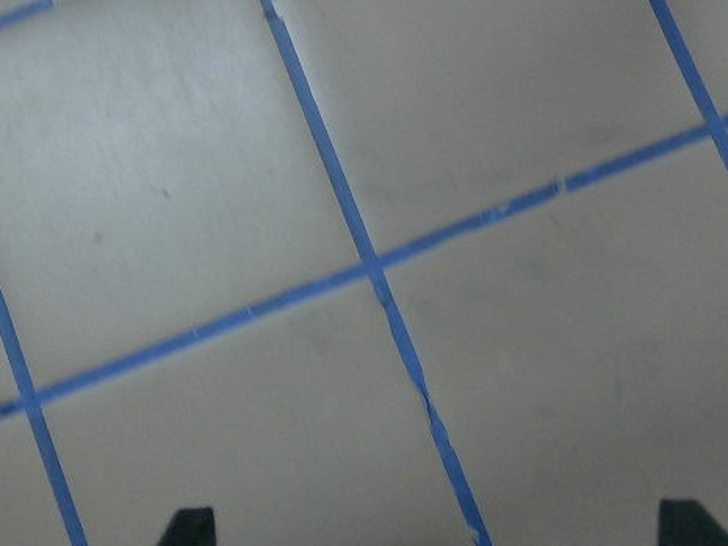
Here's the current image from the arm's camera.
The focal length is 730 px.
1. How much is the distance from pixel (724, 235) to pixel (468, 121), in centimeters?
16.7 cm.
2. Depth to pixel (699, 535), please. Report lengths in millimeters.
128 mm.
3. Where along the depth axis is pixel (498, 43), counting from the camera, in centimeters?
44.5 cm.
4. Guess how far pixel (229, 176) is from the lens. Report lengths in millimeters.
448 mm.
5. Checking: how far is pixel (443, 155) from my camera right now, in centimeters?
44.2 cm.
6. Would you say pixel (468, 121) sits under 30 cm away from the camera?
No.
